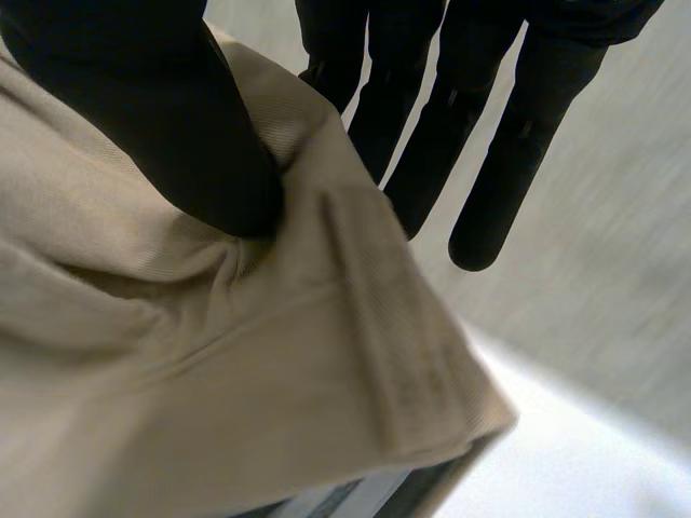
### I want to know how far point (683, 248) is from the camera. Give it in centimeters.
about 43.7 centimeters

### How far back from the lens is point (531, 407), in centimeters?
about 42.2 centimeters

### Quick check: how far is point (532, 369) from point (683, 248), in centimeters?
about 20.4 centimeters

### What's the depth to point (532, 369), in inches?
about 20.1 inches

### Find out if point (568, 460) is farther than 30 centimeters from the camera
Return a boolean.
true

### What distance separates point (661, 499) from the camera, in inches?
about 14.2 inches

